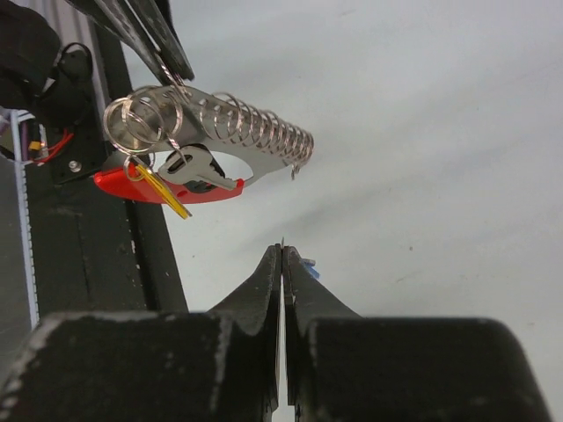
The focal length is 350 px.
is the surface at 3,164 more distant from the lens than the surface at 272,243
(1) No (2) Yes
(2) Yes
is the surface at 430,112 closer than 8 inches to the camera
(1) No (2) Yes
(1) No
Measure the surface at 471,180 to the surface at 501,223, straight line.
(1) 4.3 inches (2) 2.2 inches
(2) 2.2 inches
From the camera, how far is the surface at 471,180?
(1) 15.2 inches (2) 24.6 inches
(1) 15.2 inches
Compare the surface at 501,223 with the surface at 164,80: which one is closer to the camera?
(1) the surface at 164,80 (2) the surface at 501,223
(1) the surface at 164,80
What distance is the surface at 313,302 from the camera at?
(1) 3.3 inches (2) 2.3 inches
(1) 3.3 inches
